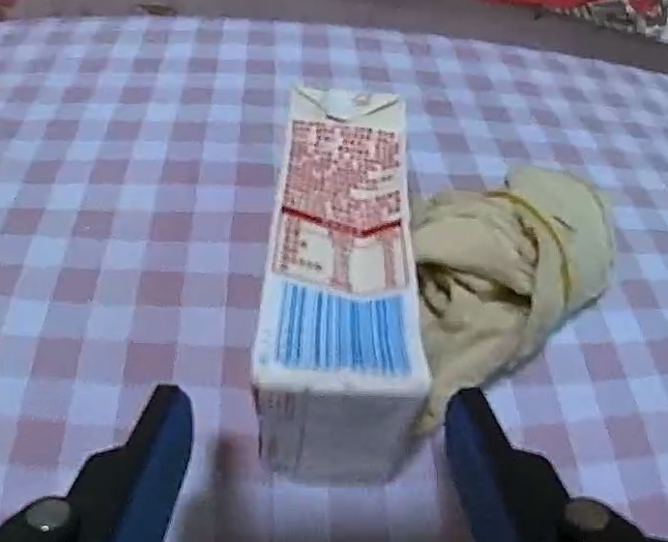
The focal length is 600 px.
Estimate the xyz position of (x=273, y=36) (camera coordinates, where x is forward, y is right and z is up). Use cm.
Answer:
(31.0, -3.3, 13.1)

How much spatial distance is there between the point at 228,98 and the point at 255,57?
4.2cm

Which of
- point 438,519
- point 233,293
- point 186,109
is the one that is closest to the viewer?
point 438,519

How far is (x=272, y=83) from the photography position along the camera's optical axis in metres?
0.28

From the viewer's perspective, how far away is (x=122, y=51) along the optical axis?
286 millimetres

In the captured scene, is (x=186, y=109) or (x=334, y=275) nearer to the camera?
(x=334, y=275)

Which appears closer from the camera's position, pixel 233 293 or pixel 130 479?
pixel 130 479

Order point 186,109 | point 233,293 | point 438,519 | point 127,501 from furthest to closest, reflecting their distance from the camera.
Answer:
point 186,109, point 233,293, point 438,519, point 127,501

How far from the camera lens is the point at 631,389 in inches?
6.98

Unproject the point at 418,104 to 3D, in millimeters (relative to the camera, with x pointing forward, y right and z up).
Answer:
(278, 41, 80)

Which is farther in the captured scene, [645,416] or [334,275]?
[645,416]

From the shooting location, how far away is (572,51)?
0.37 meters

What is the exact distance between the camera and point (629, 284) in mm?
211

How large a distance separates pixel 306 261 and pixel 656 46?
1.232ft

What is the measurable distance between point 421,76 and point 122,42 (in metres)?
0.16

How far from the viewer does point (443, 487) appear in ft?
0.50

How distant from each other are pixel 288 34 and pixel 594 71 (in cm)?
19.1

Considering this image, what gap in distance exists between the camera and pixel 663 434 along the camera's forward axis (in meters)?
0.17

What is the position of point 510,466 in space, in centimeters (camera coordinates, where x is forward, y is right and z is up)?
(9.5, 3.0, -3.4)

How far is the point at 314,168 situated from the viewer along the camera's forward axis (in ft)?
0.52

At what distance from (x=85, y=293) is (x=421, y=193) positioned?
13.2 centimetres

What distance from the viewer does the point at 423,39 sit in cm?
32.9

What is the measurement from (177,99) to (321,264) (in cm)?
16.3
